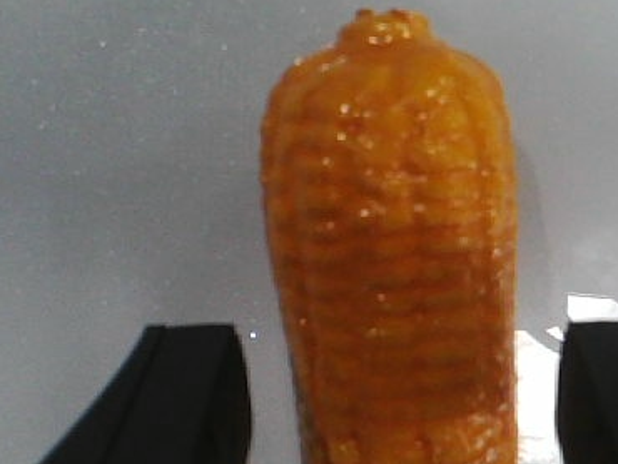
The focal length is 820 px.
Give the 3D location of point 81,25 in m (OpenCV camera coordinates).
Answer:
(-0.046, -0.042, 0.168)

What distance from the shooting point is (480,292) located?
0.124 metres

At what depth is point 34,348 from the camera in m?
0.181

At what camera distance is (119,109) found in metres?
0.170

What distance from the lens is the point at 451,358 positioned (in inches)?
4.90

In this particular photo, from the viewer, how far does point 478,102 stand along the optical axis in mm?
124

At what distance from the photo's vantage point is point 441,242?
0.397ft

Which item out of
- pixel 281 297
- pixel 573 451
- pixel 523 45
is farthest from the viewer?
pixel 523 45

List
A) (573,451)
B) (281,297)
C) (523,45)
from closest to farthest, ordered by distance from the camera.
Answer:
(573,451)
(281,297)
(523,45)

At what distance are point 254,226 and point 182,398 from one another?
7.8 centimetres

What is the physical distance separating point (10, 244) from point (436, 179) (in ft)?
0.324

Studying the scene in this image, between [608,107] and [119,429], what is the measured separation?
11.6 centimetres

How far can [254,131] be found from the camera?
16.9 centimetres

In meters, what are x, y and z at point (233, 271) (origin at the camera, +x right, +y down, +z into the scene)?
(-0.016, 0.008, 0.174)

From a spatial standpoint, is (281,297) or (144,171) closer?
(281,297)

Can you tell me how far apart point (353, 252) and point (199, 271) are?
0.061 metres

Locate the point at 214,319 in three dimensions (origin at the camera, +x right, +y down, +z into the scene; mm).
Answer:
(-19, 18, 176)

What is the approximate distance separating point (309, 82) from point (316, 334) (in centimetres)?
3.9

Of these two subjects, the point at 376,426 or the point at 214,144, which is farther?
the point at 214,144

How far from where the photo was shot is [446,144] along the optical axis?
12.0cm

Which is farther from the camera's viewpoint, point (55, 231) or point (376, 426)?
point (55, 231)

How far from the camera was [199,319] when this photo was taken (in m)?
0.177

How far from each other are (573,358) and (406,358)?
0.027 meters
